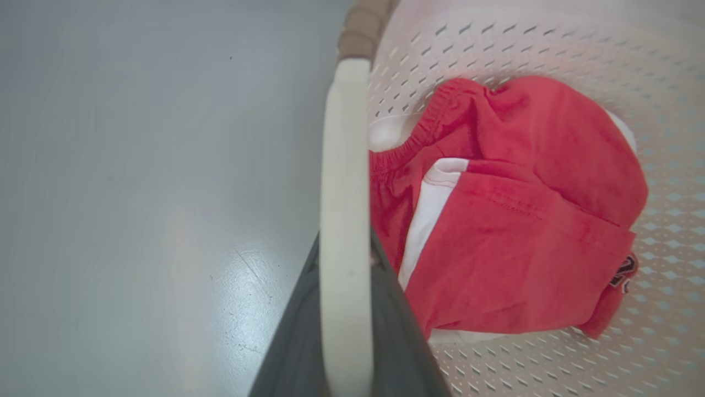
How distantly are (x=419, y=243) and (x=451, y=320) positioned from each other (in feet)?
0.187

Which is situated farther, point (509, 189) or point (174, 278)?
point (174, 278)

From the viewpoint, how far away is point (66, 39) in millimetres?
284

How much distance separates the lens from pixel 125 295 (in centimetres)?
27.2

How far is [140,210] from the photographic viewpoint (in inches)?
11.26

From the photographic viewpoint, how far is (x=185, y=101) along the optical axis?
1.004 ft

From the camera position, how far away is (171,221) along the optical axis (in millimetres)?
289

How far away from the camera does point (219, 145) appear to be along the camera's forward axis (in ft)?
1.019

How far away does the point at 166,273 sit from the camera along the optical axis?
0.284 metres

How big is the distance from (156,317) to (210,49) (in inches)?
12.14

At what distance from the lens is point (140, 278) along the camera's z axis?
0.278m

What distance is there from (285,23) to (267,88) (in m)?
0.087

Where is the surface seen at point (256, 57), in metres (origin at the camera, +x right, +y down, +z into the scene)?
(-0.114, -0.164, 0.324)

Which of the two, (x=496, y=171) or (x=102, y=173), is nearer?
(x=496, y=171)

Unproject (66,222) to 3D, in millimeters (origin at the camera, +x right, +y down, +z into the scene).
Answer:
(-298, 33, 269)

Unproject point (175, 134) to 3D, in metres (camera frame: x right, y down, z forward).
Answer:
(-0.198, -0.065, 0.301)

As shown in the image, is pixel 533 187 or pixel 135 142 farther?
pixel 135 142

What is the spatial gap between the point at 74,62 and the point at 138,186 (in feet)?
0.531

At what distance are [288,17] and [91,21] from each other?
227 mm

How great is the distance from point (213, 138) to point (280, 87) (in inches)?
3.93

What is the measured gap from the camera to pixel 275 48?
0.329 metres
